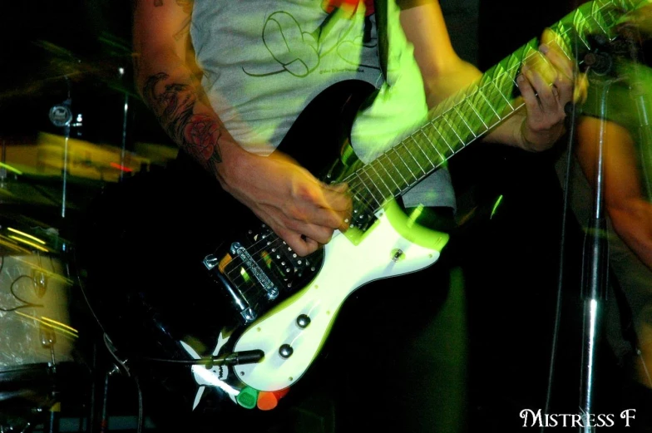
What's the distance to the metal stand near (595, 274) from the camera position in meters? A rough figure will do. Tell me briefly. About 1.8 m.
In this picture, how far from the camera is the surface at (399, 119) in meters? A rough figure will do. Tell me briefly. Roughly 2.1 m from the viewpoint.
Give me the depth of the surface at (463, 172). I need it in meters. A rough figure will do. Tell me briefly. Estimated at 2.2 m.
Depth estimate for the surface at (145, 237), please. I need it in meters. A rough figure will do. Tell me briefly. I'd estimate 2.0 m.
